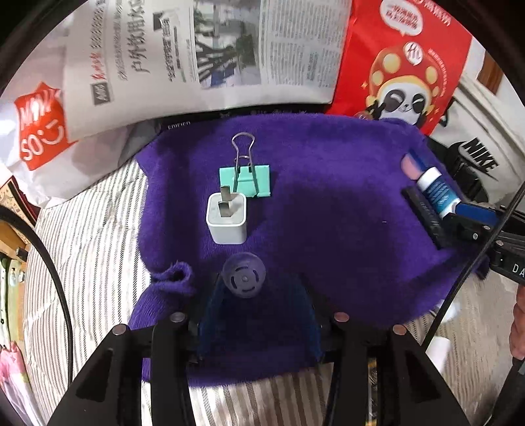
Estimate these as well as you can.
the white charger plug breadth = 2.6cm.
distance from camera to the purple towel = 16.4cm.
